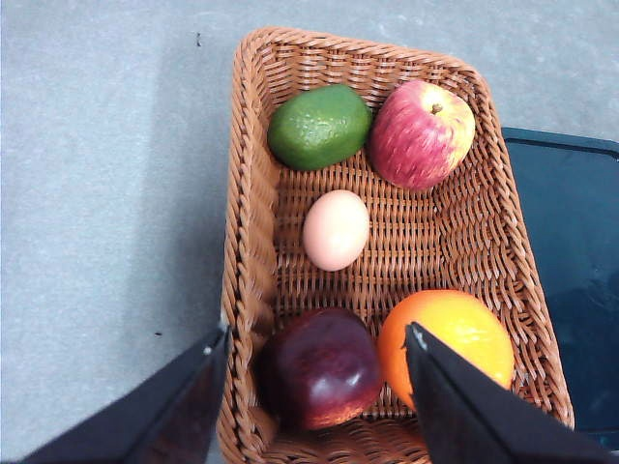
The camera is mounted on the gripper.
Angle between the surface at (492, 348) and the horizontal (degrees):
6 deg
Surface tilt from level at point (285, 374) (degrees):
49 deg
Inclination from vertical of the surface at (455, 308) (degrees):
69 deg
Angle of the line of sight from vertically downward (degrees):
27 deg
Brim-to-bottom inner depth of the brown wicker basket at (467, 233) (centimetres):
5.4 centimeters
